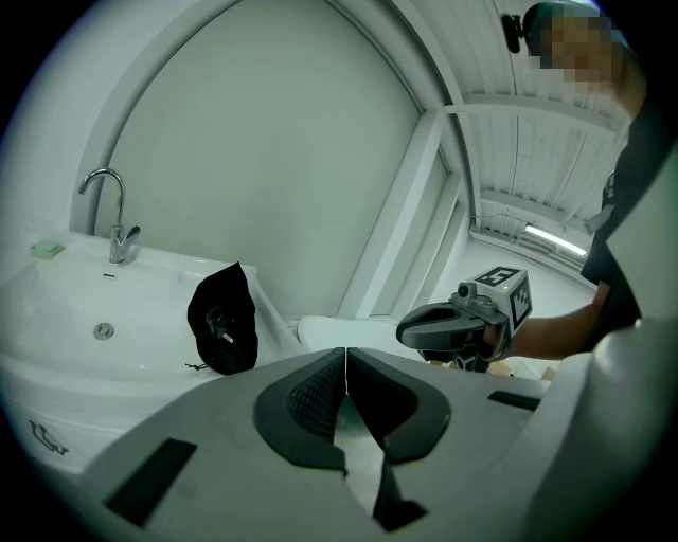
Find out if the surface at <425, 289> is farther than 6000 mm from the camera no
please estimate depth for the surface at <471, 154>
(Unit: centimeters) I'd estimate 125.2 cm.
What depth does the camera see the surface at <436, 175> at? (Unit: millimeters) It's about 1495 mm away.
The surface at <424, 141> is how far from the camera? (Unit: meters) I'd say 0.971 m.
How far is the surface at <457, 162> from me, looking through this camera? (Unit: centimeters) Roughly 142.3 cm from the viewpoint.
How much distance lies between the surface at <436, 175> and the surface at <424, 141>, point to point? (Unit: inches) Looks like 26.9 in.
